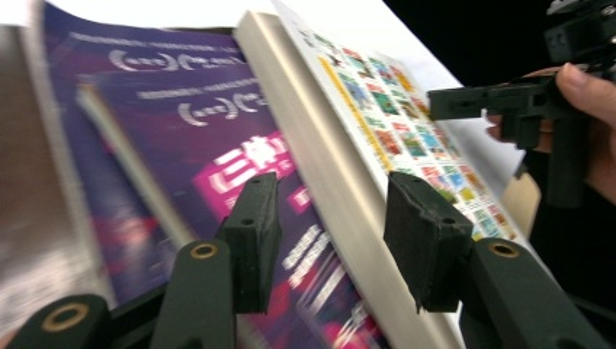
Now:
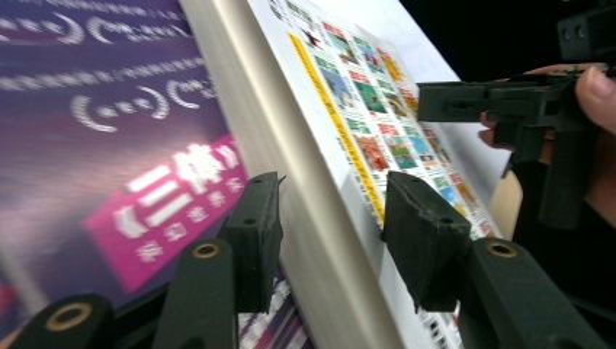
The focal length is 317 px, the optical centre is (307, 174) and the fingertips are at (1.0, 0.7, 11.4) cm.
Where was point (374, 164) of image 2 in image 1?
[389, 149]
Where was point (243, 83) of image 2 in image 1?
[290, 93]
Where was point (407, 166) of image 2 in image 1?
[418, 154]
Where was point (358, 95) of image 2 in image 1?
[374, 101]
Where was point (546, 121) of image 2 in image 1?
[536, 111]
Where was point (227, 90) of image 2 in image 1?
[276, 99]
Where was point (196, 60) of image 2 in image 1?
[251, 79]
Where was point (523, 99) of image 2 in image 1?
[515, 95]
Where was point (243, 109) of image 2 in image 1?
[288, 112]
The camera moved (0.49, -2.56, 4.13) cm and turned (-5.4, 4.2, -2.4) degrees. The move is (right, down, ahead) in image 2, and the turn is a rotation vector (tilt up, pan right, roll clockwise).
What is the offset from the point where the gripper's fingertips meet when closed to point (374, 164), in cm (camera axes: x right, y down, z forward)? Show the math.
Same point in image 1: (389, 149)
Lens distortion: small
With the camera's turn undone = (389, 149) rotated by (5.4, -4.2, 2.4) degrees = (367, 122)
Shift in y = 122 - 164 = -42 px
Pixels from centre = 122 - 174 = -52 px
Depth = (focal length · move down - pixels from centre · move ahead) / shift = (317 · (-2.56) - (-52) · 4.13) / (-42) = (-811.52 - (-214.76)) / (-42) = -596.76 / (-42) = 14.2 cm
Right of the camera = (x - centre x) · depth / focal length = (374 - 307) · 14.2 / 317 = 3.0 cm
Down from the camera = (y - centre y) · depth / focal length = (164 - 174) · 14.2 / 317 = -0.4 cm
From the fingertips = (right, down, depth) - fingertips = (3.0, -0.4, 14.2) - (1.0, 0.7, 11.4) = (2.0, -1.1, 2.8) cm
Between the fingers? no
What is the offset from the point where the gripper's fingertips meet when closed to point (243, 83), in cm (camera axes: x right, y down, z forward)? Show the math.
Same point in image 1: (290, 93)
Lens distortion: small
With the camera's turn undone = (290, 93) rotated by (5.4, -4.2, 2.4) degrees = (270, 58)
Shift in x = 270 - 243 = 27 px
Pixels from centre = 270 - 307 = -37 px
Depth = (focal length · move right - pixels from centre · move ahead) / shift = (317 · 0.49 - (-37) · 4.13) / 27 = (155.33 - (-152.81)) / 27 = 308.14 / 27 = 11.4 cm
Right of the camera = (x - centre x) · depth / focal length = (243 - 307) · 11.4 / 317 = -2.3 cm
Down from the camera = (y - centre y) · depth / focal length = (83 - 174) · 11.4 / 317 = -3.3 cm
From the fingertips = (right, down, depth) - fingertips = (-2.3, -3.3, 11.4) - (1.0, 0.7, 11.4) = (-3.3, -4.0, 0.0) cm
Between the fingers? no
